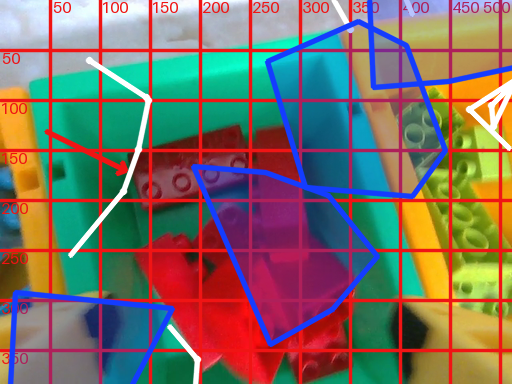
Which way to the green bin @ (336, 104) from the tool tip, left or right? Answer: Right.
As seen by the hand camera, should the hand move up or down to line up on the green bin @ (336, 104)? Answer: Up.
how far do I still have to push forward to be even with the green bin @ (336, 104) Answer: 6.1 centimetres.
